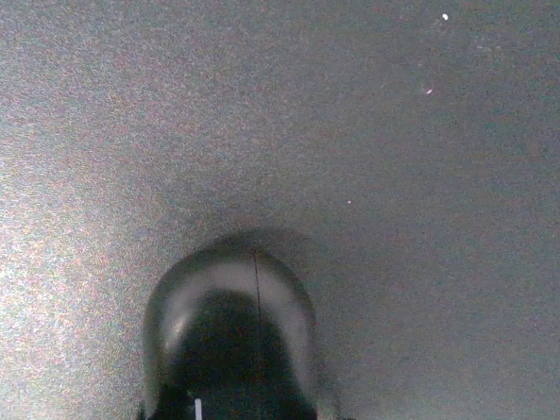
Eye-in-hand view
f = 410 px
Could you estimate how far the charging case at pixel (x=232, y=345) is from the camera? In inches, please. 3.4 in
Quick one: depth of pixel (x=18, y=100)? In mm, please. 90 mm
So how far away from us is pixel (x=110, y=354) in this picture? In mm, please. 101 mm
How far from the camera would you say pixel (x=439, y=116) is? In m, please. 0.110 m
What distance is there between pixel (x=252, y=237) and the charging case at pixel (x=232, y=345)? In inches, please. 1.1 in
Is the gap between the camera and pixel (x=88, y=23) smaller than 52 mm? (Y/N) N
